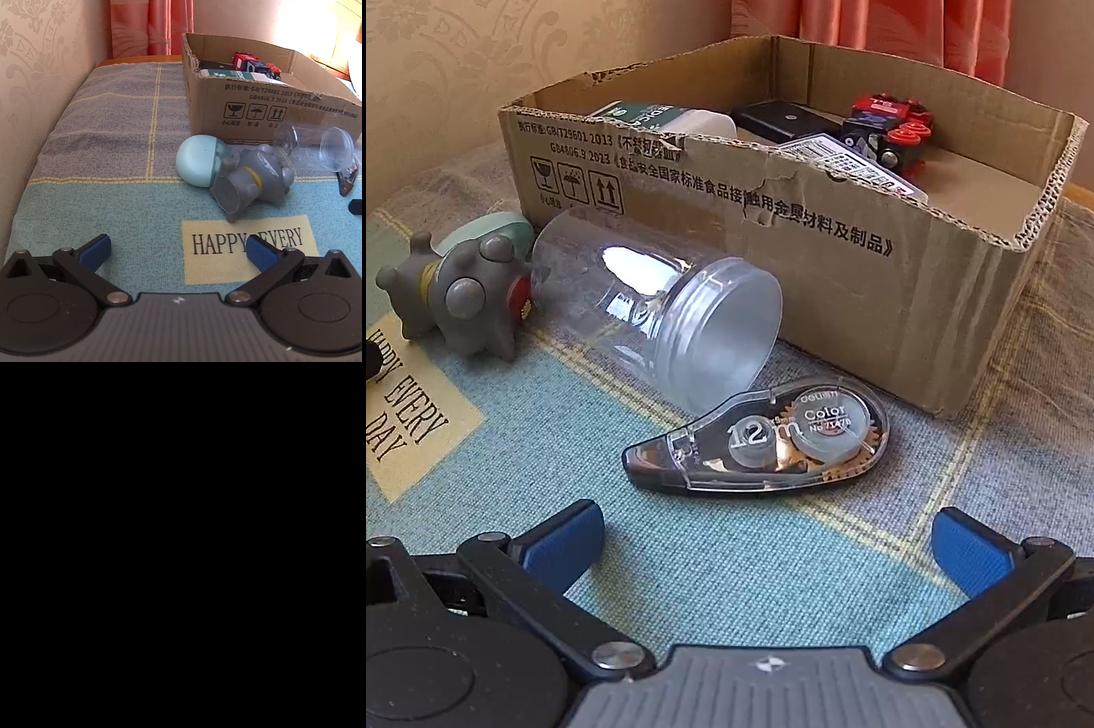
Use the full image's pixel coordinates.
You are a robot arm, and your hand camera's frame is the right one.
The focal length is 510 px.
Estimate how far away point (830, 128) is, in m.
0.31
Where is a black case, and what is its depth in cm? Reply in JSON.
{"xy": [780, 118], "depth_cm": 31.9}
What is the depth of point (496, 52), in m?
0.33
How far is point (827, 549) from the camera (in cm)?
14.9
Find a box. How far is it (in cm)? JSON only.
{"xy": [842, 230], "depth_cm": 14.7}
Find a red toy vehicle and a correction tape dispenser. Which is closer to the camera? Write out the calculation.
Red toy vehicle: pixel (889, 124), depth ≈ 27.0 cm
Correction tape dispenser: pixel (767, 442), depth ≈ 16.1 cm
Depths: 16.1 < 27.0
Closer to the camera: correction tape dispenser
